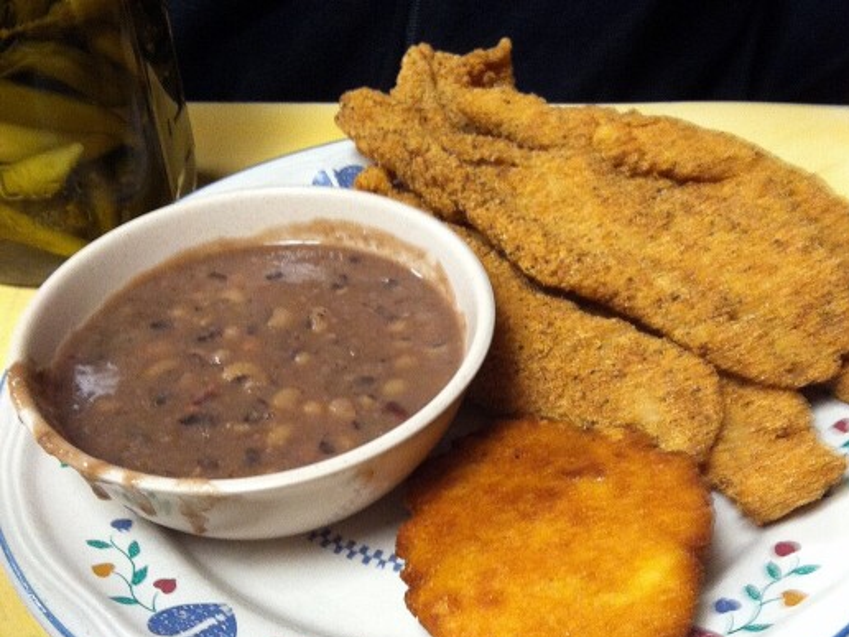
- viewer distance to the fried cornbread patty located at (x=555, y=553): 40.4 centimeters.
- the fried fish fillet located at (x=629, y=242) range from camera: 47.1 centimeters.
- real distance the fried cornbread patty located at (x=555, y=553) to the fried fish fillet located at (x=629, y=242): 11.2 centimeters.
